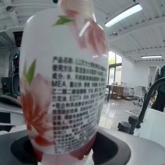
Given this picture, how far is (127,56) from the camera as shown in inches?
185.44

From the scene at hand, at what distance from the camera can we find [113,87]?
424.5cm

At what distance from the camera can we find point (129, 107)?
2721 mm

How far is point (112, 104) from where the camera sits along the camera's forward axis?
3020 mm

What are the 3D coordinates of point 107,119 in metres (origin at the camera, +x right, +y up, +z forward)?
(0.685, -0.944, 1.598)

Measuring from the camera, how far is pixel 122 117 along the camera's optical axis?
70.24 inches

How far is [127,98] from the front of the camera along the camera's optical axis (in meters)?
4.30

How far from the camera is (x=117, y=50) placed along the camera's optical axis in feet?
13.60

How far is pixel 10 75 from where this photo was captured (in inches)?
63.36

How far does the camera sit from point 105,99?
3.73 meters
